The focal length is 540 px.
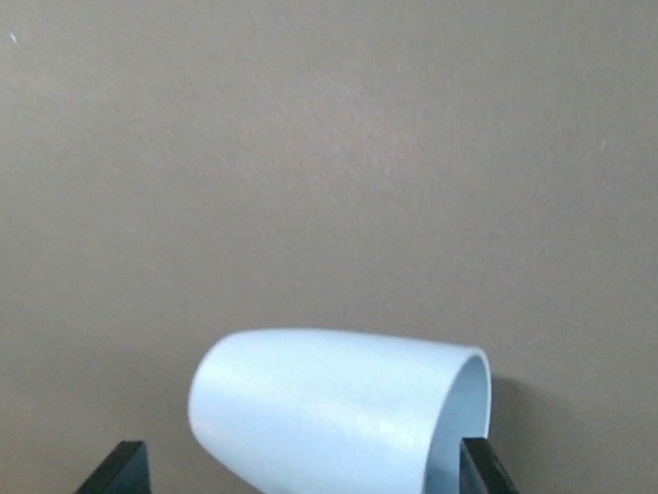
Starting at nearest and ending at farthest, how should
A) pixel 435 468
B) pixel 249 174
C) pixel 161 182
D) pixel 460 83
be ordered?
pixel 435 468 → pixel 460 83 → pixel 249 174 → pixel 161 182

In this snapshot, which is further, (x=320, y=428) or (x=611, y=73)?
(x=611, y=73)

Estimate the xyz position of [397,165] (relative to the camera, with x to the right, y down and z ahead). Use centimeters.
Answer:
(3.2, -3.8, 25.0)

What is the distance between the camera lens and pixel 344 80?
26.8 cm

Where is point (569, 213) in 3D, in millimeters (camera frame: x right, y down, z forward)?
(98, -13, 217)

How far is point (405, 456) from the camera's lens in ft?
0.506

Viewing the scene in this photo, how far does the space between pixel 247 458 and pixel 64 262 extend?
204 mm

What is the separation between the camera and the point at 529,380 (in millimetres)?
213

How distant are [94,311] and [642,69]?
0.992 ft

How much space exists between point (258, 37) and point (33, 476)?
0.288 metres

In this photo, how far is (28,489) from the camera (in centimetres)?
31.6

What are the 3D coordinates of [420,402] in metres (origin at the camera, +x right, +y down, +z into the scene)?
(0.028, 0.048, 0.161)

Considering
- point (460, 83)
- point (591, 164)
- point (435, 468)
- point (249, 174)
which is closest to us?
point (435, 468)

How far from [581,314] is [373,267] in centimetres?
9.1

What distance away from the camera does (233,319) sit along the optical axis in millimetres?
274

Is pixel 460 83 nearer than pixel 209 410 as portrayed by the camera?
No

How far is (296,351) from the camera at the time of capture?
0.649 feet

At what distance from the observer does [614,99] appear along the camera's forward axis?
0.709 ft

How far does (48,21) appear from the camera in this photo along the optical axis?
1.194 ft

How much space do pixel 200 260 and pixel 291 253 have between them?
55 millimetres

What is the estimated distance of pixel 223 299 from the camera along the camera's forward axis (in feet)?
0.913

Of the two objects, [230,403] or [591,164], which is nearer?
[230,403]

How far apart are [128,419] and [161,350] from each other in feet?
0.144
